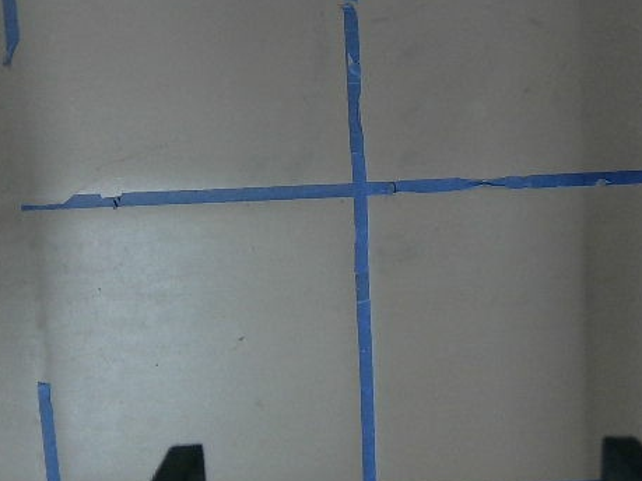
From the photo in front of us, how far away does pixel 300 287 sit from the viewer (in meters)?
0.492

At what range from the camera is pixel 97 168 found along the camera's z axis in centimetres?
48.6

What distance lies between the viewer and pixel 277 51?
0.467 meters

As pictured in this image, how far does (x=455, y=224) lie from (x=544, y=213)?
67mm

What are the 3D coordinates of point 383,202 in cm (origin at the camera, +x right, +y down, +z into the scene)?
(4.7, -2.9, 47.9)

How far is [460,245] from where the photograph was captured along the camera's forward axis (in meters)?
0.482

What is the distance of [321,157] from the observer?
47.7cm

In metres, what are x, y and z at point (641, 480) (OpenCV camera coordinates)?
(0.061, 0.046, 0.123)

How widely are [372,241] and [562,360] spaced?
0.172 m

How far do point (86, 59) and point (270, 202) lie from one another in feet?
0.550

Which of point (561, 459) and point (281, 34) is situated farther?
point (561, 459)

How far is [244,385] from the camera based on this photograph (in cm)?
50.6

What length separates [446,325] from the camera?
491 millimetres

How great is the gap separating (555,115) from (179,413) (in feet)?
1.186

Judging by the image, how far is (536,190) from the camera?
473 millimetres

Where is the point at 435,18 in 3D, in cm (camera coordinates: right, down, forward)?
(8.2, -15.9, 45.8)

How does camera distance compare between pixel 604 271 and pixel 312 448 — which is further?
pixel 312 448

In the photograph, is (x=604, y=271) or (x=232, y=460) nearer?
(x=604, y=271)

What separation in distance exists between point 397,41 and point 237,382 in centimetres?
28.2

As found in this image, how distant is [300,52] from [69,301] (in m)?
0.254

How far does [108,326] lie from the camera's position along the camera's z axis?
504 mm
